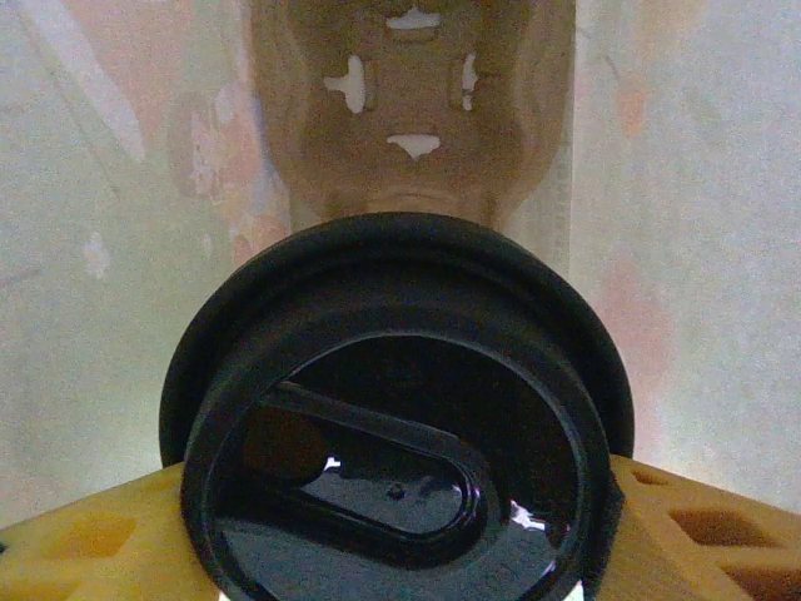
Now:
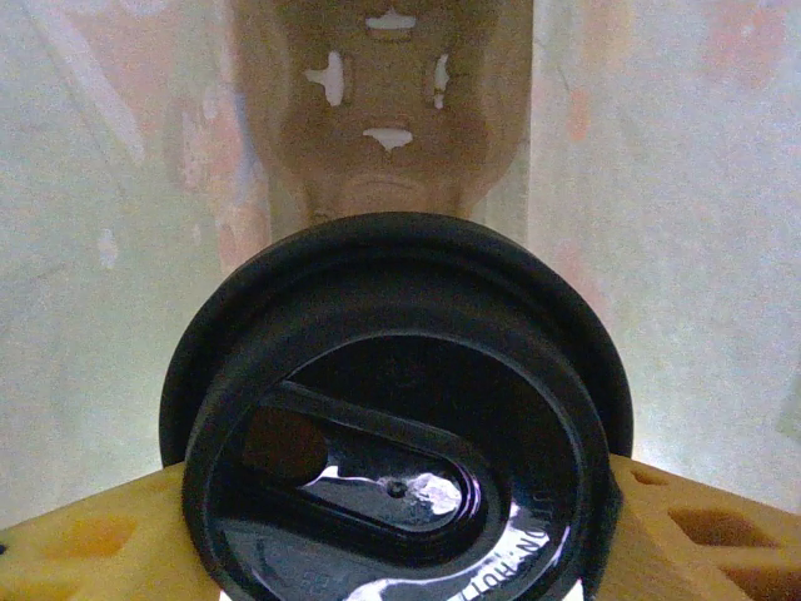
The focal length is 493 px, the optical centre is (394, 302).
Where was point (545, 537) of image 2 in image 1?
moved
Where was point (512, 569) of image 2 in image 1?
moved
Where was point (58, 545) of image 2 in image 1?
on the gripper
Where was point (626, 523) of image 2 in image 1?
on the gripper
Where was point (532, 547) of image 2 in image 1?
moved
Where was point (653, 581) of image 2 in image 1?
on the gripper
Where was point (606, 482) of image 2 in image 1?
on the gripper
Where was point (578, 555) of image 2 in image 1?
on the gripper
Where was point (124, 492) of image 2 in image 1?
on the gripper
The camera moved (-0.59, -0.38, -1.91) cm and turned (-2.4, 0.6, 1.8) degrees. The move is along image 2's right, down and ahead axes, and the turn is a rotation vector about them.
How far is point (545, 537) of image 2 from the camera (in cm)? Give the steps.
Match in image 1: it moved, so can't triangulate
Depth by eye ≈ 8.0 cm
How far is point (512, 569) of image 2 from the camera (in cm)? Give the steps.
Match in image 1: it moved, so can't triangulate
Depth by eye ≈ 8.2 cm
